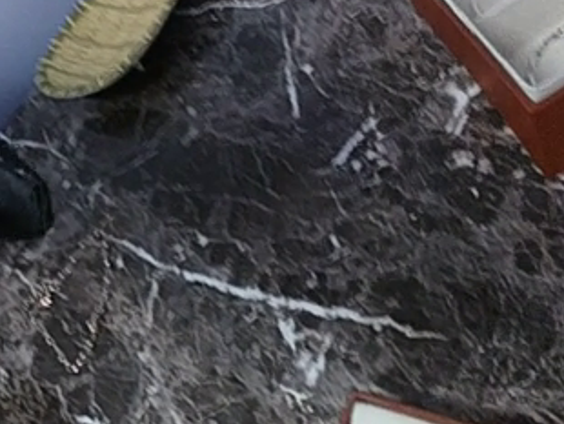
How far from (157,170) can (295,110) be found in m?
0.116

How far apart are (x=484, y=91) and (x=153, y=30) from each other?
0.283 m

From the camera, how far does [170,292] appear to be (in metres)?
0.388

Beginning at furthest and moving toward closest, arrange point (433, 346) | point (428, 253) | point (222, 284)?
1. point (222, 284)
2. point (428, 253)
3. point (433, 346)

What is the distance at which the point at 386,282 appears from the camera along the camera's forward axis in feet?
1.039

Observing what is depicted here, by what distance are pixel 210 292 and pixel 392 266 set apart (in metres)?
0.115

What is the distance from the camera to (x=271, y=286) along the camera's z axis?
1.152 ft

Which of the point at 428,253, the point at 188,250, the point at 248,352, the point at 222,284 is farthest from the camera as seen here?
the point at 188,250

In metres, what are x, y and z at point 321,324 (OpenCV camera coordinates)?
(0.021, 0.058, 0.323)

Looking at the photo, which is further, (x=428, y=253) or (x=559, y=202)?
(x=428, y=253)

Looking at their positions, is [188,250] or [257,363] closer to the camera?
[257,363]

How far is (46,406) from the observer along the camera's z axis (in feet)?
1.280

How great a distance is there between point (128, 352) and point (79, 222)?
0.138 meters

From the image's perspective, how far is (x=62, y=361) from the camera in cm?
40.5

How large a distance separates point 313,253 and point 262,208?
0.054m

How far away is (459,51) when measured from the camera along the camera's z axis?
0.344 meters

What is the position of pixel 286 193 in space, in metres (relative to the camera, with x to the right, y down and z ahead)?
(0.003, -0.011, 0.381)

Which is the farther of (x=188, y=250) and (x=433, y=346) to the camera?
(x=188, y=250)

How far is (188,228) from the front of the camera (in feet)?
1.338

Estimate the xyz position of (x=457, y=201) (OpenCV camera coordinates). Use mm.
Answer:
(92, -5, 319)

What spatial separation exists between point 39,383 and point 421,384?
10.55 inches

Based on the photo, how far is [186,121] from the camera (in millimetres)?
469

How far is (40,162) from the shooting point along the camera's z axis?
551 millimetres
